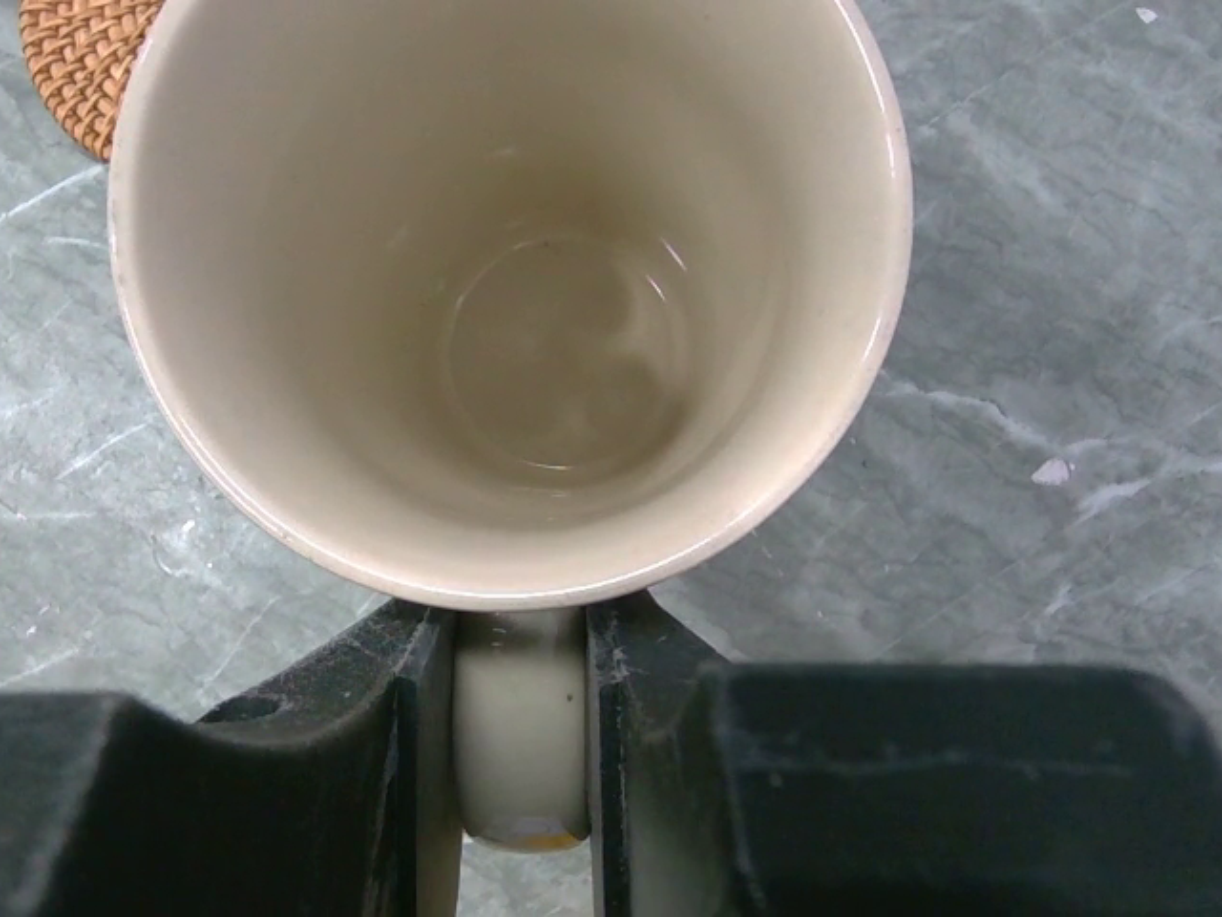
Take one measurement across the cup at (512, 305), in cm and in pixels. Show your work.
True size ≈ 8.7 cm
Edges: (123, 305), (898, 305)
Size in the image = 898 - 123 = 775 px
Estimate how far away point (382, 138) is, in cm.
13.6
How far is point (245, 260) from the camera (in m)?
0.114
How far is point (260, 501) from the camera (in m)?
0.091
